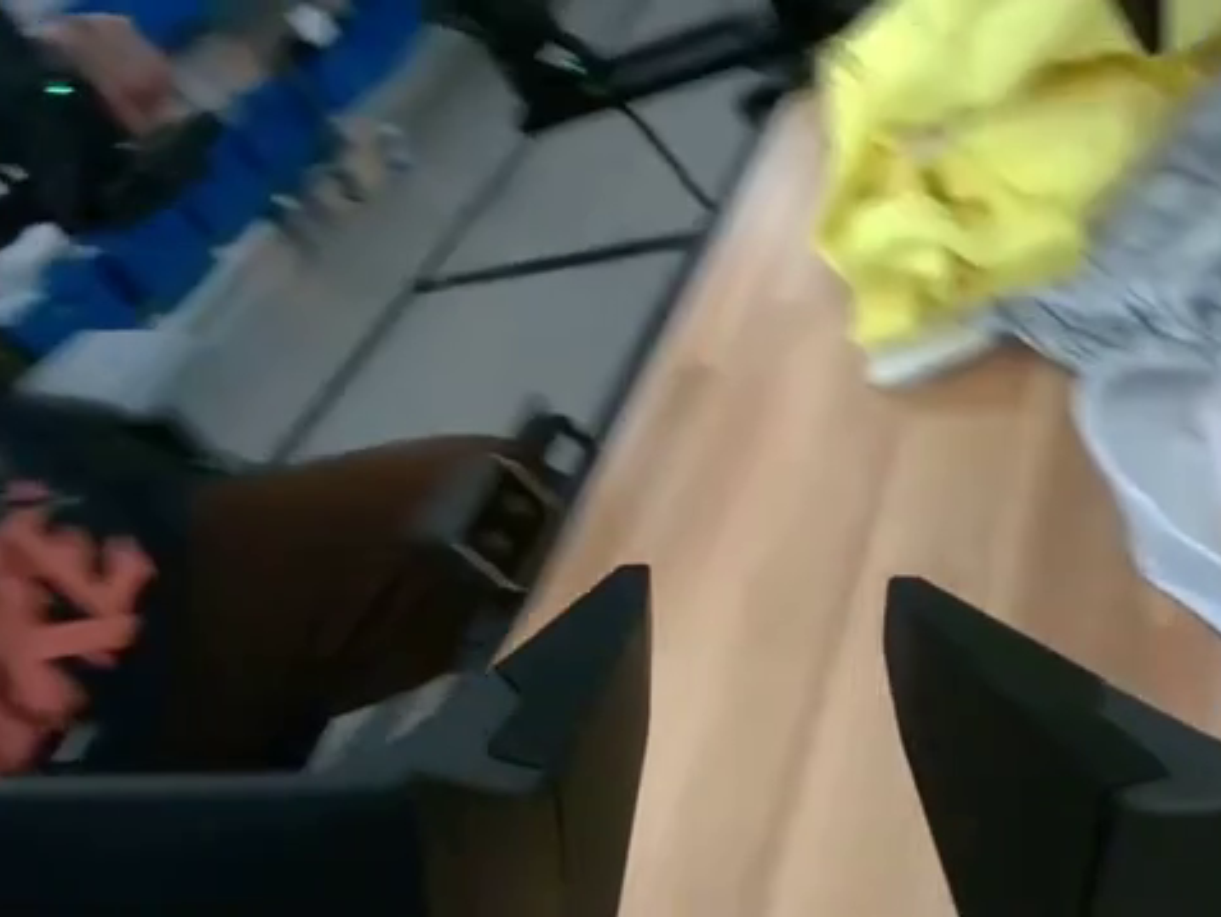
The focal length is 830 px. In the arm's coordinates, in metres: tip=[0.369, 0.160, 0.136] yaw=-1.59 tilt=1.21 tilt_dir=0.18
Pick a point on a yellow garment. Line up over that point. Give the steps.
Yellow garment: at (1002, 98)
Spot straight below the gripper: below the image
Error right in the image ≈ 0.079 m
Error up in the image ≈ 0.239 m
Image right, in the arm's axes = (cos(yaw), sin(yaw)) = (cos(-1.59), sin(-1.59)) = (-0.019, -1.000)
Image up, in the arm's axes = (-sin(yaw), cos(yaw)) = (1.000, -0.019)
Move = error right * image right + error up * image up = 0.079 * (-0.019, -1.000) + 0.239 * (1.000, -0.019) = (0.237, -0.084) m
Target = tip + move = (0.369, 0.160) + (0.237, -0.084) = (0.606, 0.076) m
Distance to move = sqrt(0.237^2 + (-0.084)^2) = 0.251 m
Lined up before the move (within 0.02 m)? 0.251 >= 0.02, so no
